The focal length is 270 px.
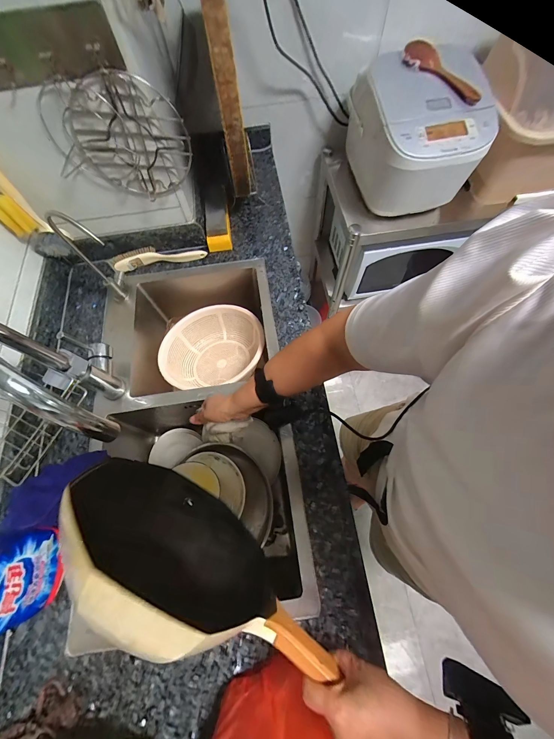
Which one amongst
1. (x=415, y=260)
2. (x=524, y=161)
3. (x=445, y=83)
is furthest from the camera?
(x=415, y=260)

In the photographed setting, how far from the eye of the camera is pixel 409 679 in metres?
1.07

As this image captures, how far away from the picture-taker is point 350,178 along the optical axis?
0.83 meters

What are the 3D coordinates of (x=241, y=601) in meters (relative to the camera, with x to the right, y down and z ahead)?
(-0.057, 0.368, 0.430)

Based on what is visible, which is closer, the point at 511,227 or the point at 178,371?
the point at 511,227

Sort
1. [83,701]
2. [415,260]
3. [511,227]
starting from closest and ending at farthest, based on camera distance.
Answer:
[511,227], [83,701], [415,260]

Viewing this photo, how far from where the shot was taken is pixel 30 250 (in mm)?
644

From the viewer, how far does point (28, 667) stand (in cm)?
43.3

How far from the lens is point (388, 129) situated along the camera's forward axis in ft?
1.96

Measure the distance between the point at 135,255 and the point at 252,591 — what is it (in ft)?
2.58

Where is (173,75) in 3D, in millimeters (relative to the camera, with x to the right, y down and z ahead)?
(-278, -787, 728)

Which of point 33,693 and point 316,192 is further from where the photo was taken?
point 316,192

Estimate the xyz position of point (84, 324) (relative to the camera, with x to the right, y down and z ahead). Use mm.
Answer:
(-477, -111, 674)

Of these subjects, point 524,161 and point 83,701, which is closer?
point 83,701

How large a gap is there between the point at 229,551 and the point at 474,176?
100.4cm

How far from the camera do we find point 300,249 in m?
1.32

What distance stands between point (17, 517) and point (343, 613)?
0.57 m

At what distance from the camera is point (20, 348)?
38.3 cm

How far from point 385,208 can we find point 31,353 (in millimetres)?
853

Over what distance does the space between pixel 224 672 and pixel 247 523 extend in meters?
0.25

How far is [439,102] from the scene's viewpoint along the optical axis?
1.870 ft

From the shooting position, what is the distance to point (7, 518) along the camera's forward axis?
470mm

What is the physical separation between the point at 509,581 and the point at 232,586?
40.0 cm
